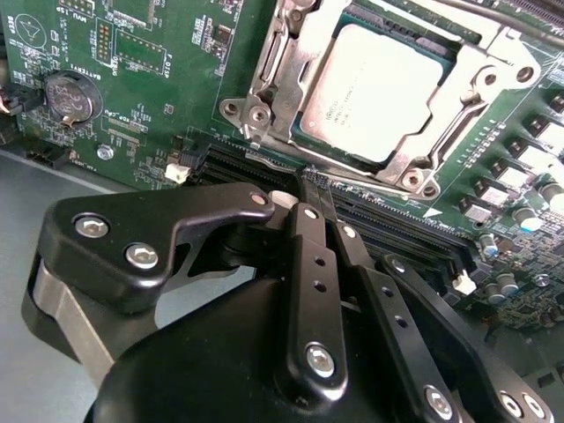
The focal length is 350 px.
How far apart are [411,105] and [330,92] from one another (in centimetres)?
3.0

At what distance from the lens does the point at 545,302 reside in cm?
19.0

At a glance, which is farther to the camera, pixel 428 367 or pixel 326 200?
pixel 326 200

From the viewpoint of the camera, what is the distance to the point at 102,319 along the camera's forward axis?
68mm

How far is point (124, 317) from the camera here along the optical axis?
70mm

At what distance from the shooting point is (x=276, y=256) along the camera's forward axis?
11.4 centimetres

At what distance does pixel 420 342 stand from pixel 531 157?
3.79 inches

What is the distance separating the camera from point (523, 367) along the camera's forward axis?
0.188 m

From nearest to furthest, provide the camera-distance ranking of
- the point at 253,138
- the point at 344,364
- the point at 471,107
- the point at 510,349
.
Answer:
the point at 344,364 → the point at 471,107 → the point at 253,138 → the point at 510,349

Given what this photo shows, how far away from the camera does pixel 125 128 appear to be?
0.524 feet

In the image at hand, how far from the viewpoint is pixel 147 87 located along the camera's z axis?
146mm

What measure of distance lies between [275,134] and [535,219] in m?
0.117

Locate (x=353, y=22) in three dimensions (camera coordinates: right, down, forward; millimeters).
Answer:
(24, -62, 116)

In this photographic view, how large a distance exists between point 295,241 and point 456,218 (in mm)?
100

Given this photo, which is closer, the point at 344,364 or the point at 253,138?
the point at 344,364

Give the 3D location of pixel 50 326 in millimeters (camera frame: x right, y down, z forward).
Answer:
(-52, 27, 78)

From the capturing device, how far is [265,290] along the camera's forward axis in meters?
0.086

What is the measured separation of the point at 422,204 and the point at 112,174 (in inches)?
6.05

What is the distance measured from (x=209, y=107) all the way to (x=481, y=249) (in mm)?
144

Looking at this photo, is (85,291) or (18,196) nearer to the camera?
(85,291)

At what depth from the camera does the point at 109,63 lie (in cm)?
14.2

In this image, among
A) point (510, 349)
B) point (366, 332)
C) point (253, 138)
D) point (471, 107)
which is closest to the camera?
point (366, 332)

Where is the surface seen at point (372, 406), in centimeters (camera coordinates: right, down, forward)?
(1.8, 3.9, 6.8)
